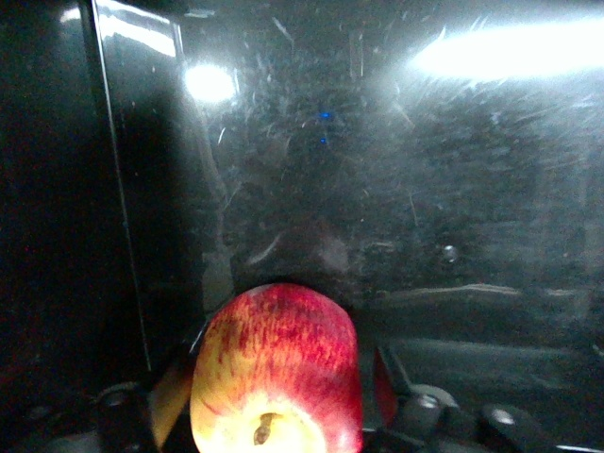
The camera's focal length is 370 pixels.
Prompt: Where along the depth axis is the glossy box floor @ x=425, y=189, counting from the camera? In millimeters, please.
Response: Looks like 153 mm.

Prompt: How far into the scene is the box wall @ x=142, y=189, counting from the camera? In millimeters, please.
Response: The box wall @ x=142, y=189 sits about 166 mm away.

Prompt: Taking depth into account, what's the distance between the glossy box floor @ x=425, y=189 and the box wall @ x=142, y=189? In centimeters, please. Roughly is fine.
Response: Roughly 12 cm.

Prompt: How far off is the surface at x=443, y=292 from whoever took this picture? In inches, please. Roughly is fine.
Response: 7 in from the camera.

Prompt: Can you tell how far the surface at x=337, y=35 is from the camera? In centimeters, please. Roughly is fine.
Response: Roughly 14 cm from the viewpoint.

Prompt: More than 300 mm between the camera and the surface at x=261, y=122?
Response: No

